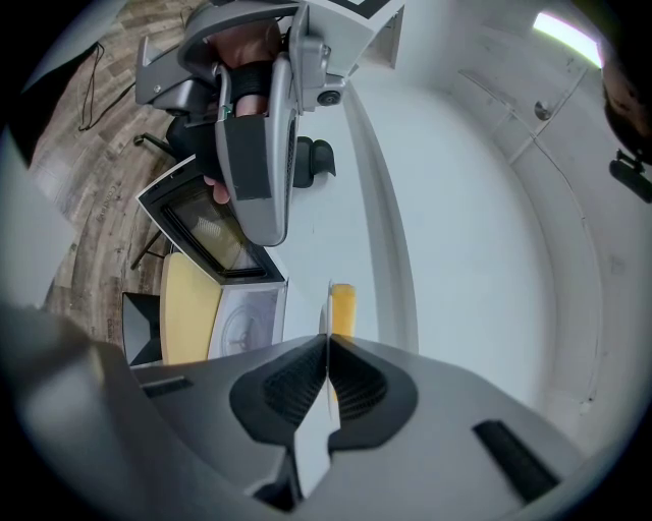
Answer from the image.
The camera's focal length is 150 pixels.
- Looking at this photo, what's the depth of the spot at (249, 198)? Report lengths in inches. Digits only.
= 2.8
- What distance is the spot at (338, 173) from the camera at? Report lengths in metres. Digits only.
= 1.068
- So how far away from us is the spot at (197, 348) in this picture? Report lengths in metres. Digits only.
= 0.322
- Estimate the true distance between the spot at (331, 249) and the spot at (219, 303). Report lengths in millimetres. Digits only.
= 658
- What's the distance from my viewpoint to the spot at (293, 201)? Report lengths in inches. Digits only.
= 40.8
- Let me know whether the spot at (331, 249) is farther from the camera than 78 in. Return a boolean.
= false
